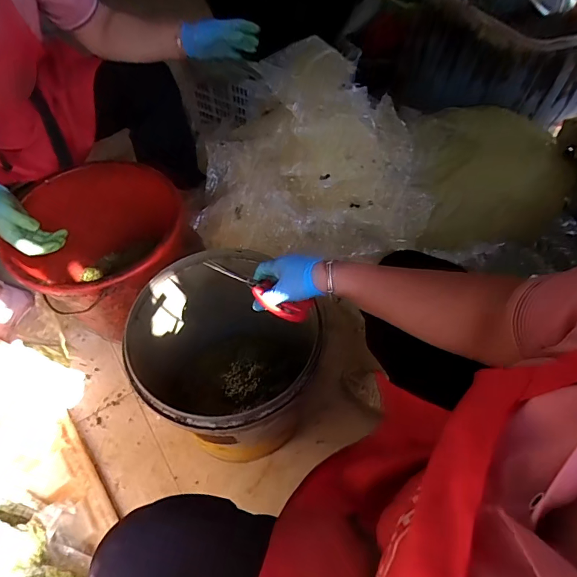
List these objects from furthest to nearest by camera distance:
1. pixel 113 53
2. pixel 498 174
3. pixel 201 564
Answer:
pixel 498 174 > pixel 113 53 > pixel 201 564

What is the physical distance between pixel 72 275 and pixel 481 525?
1.10 meters

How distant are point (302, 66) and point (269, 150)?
191 millimetres

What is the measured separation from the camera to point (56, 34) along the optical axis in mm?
880

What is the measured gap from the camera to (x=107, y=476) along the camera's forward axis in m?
0.87

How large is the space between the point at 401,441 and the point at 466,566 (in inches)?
14.58

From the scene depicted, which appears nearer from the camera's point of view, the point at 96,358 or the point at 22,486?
the point at 22,486

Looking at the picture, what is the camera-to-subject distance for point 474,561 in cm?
21.3

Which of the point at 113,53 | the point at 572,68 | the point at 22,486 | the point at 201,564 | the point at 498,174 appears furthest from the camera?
the point at 572,68

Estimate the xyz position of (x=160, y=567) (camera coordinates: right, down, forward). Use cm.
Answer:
(-11.8, 25.6, 37.4)

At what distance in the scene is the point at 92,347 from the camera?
3.459 ft

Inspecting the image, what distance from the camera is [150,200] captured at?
97.6cm

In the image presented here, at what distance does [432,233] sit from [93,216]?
2.699ft

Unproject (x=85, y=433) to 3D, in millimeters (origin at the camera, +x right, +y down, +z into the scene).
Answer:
(-463, 329, 927)

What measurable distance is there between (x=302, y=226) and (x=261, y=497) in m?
0.58

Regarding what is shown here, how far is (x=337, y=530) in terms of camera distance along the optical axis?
1.563ft

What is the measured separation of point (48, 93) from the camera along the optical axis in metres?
0.94

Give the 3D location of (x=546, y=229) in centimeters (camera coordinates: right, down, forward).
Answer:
(64.1, -14.8, 101.1)

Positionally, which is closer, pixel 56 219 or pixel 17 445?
pixel 17 445

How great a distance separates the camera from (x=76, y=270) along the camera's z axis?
1073mm

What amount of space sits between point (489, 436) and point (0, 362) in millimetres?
962

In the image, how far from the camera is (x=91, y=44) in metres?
0.91

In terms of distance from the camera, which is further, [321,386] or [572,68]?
[572,68]
